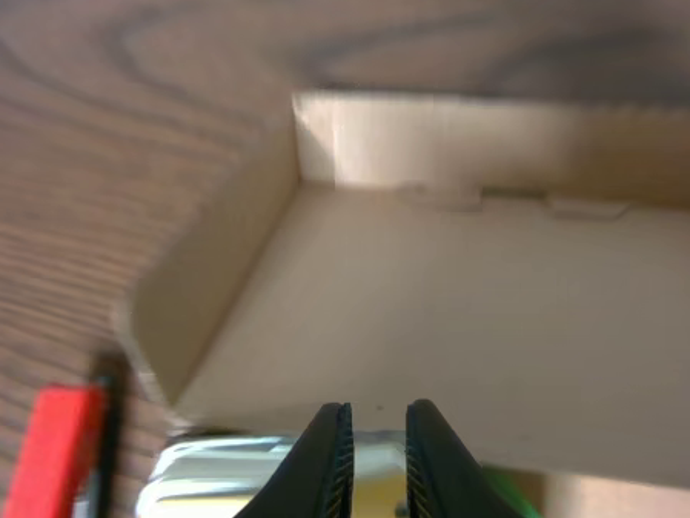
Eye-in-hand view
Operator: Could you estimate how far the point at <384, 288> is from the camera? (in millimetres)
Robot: 168
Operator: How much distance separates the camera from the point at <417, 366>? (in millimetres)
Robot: 142
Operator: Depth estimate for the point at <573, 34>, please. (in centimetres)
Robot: 23.9
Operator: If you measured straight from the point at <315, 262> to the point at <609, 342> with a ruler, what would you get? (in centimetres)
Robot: 10.0
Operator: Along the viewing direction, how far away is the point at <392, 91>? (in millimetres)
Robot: 248
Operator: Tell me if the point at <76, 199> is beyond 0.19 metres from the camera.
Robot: Yes.
